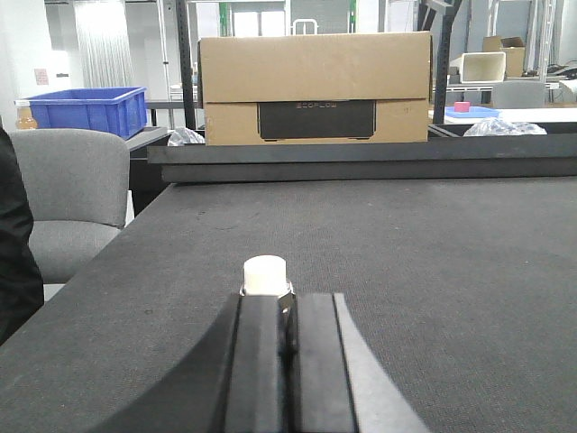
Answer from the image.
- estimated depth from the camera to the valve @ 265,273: 0.346 m
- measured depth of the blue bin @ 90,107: 1.364 m
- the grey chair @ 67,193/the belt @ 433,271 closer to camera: the belt
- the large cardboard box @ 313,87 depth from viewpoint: 0.872 m
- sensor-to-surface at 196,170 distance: 0.900 m
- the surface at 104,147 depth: 1.072 m
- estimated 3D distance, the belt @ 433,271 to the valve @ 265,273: 0.265 m
